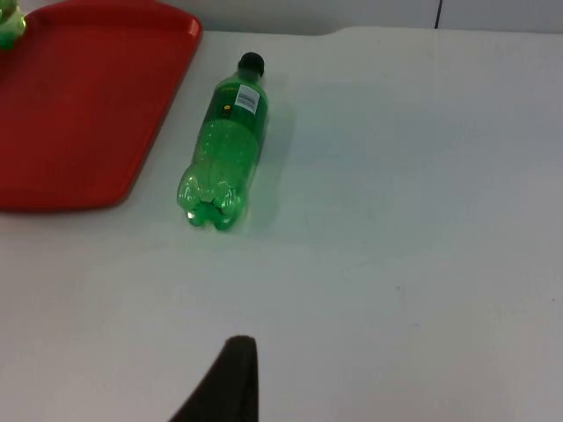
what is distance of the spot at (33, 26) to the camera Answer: 74.5 cm.
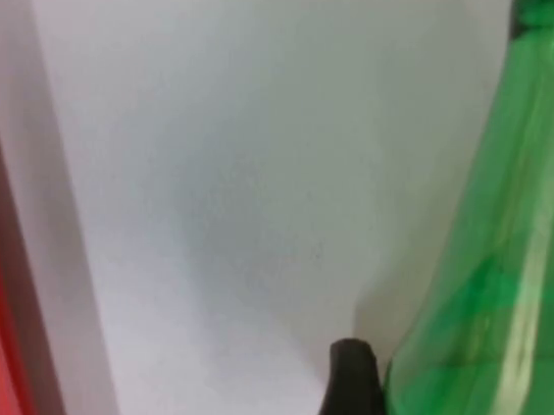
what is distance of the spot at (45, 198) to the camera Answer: 12.2 cm.
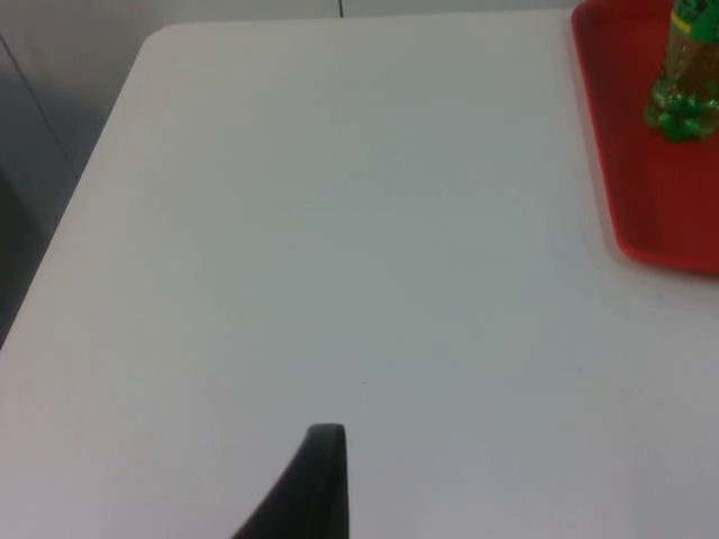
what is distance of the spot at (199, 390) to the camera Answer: 45.7 cm.
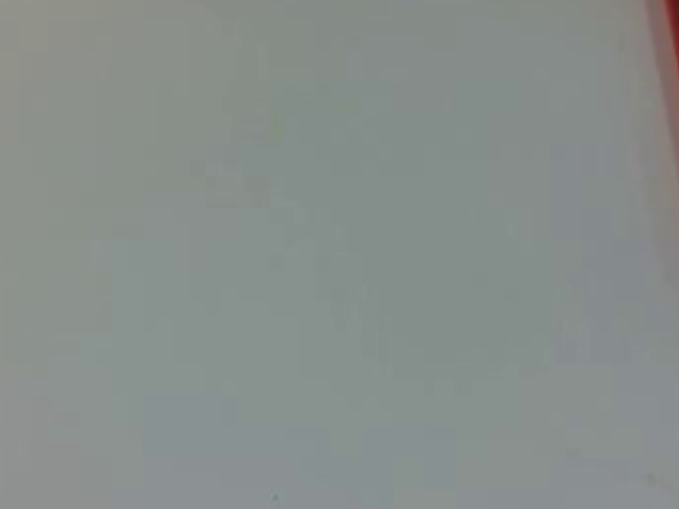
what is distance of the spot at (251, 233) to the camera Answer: 53.8 cm.
